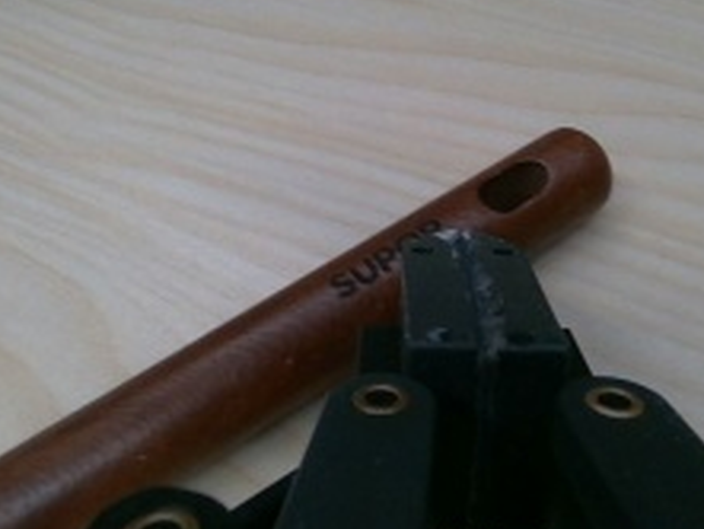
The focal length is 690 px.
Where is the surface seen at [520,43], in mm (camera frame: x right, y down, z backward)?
(42, -55, -168)

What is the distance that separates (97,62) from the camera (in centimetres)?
17.9

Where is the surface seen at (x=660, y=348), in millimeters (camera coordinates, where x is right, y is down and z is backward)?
(55, 15, -120)

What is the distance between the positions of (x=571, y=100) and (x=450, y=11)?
0.143 feet

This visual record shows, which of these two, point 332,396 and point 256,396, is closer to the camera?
point 332,396

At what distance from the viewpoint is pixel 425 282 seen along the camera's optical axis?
8.6 centimetres

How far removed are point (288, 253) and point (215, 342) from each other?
0.105ft

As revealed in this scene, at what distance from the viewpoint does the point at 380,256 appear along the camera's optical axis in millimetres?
98

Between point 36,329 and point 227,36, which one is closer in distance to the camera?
point 36,329

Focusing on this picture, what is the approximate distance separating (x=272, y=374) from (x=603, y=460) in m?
0.062

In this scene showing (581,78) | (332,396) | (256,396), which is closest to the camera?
(332,396)

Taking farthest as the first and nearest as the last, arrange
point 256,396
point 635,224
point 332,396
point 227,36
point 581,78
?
1. point 227,36
2. point 581,78
3. point 635,224
4. point 256,396
5. point 332,396

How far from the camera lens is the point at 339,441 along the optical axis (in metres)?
0.065

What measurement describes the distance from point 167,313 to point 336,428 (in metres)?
0.076

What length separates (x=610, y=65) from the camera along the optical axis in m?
0.161

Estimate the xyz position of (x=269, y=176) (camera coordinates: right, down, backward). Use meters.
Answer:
(-0.018, -0.019, -0.151)

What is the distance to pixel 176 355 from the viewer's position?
11.2 centimetres

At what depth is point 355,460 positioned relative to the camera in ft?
0.204

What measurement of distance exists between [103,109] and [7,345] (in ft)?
0.206

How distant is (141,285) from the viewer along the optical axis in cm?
13.9

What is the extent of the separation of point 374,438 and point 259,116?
11.2 centimetres

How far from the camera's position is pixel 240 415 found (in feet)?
0.363

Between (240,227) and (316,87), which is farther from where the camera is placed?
(316,87)
